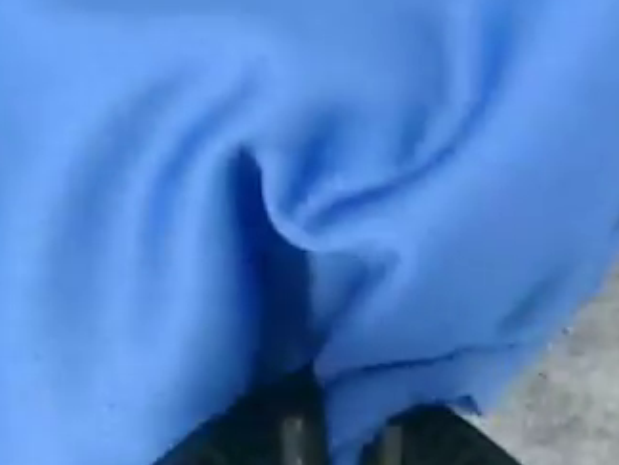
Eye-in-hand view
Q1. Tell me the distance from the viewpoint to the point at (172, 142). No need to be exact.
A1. 0.12 meters.

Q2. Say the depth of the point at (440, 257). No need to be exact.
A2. 0.12 meters.

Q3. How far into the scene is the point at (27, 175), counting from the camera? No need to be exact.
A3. 0.13 meters.

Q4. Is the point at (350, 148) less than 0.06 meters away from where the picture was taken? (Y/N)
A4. N.

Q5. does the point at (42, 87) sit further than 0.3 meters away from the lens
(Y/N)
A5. N.

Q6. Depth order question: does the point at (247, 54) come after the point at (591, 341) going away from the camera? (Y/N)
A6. N.

